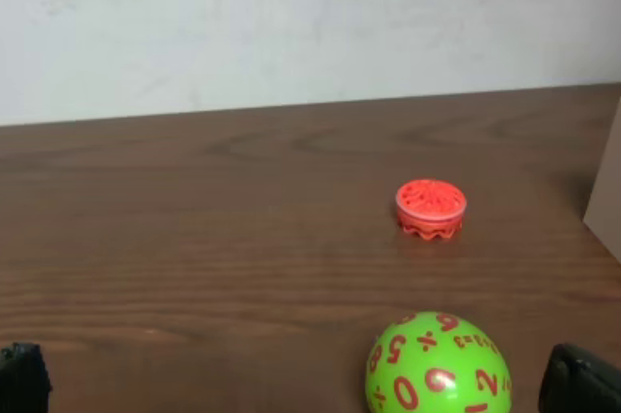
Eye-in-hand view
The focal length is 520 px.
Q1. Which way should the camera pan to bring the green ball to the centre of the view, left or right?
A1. right

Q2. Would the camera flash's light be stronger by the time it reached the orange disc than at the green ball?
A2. no

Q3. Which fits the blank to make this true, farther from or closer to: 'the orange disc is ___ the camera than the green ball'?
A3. farther from

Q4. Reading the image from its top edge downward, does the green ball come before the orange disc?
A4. no

